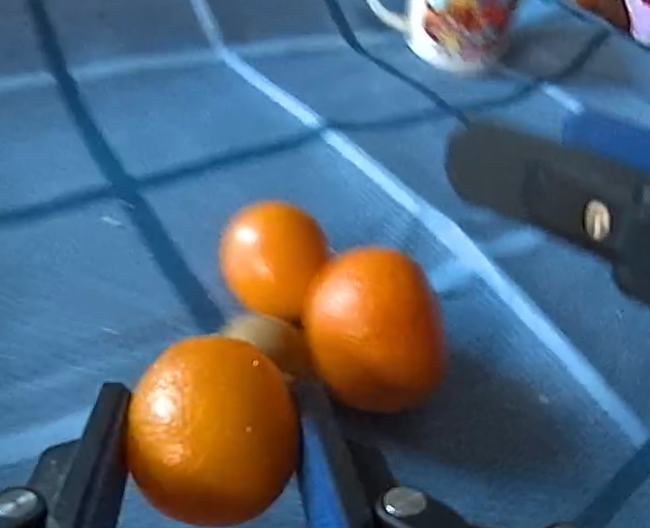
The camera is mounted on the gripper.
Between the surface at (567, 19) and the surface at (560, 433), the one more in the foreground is the surface at (560, 433).
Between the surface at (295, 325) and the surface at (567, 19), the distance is 0.390 metres.
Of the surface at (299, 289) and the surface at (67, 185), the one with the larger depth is the surface at (67, 185).
